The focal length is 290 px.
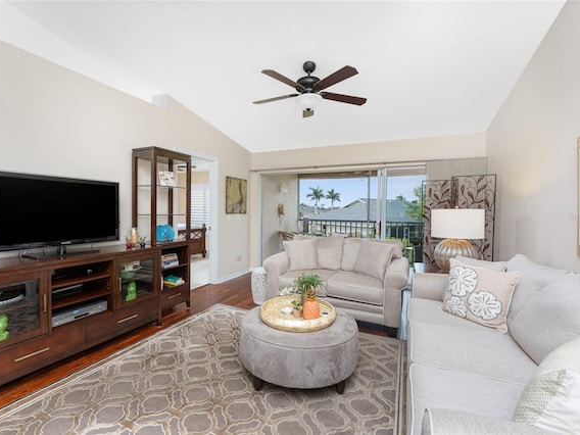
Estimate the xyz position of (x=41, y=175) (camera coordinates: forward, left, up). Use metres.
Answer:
(2.29, 2.07, 0.35)

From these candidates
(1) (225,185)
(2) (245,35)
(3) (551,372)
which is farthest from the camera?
(1) (225,185)

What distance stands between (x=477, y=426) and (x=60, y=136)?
3.46 m

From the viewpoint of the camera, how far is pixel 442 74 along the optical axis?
300cm

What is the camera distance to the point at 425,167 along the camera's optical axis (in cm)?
440

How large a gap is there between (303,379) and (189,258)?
2.24 m

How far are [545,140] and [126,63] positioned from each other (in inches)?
156

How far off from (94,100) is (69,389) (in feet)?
8.62

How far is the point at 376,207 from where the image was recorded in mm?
4802

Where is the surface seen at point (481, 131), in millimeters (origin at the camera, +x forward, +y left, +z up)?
(4011, -2600, 1177)

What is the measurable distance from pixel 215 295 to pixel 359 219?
106 inches

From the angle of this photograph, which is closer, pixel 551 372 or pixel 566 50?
pixel 551 372

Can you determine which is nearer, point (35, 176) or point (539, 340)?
point (539, 340)

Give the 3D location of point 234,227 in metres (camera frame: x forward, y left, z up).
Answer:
(5.07, 1.01, -0.17)

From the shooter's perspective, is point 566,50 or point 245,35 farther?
point 245,35

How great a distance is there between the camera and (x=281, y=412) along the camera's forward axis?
1.78m

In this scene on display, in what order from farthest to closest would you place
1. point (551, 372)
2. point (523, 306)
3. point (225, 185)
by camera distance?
point (225, 185) > point (523, 306) > point (551, 372)

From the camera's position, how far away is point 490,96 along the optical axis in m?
3.30

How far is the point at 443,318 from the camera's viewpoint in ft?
6.85

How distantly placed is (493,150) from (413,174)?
42.2 inches

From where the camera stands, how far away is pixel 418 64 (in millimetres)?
2876

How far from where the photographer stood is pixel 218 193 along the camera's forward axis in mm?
4599

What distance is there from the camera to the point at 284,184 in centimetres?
586
